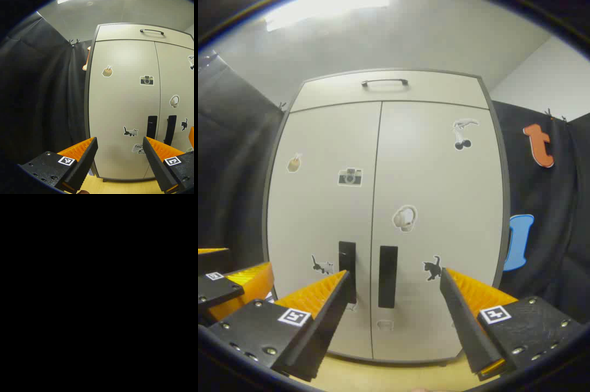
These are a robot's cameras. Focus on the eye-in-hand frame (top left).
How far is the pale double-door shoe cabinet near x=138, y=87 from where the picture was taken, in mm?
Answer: The pale double-door shoe cabinet near x=138, y=87 sits about 272 millimeters away.
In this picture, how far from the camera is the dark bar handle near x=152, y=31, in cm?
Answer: It's roughly 26.5 centimeters from the lens.
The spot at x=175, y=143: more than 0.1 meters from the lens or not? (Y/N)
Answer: Y
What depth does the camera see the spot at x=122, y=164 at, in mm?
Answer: About 284 millimeters.
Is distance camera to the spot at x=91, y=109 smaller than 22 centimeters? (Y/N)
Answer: N
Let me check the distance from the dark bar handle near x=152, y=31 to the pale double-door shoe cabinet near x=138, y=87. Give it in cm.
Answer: approx 32.8 centimeters
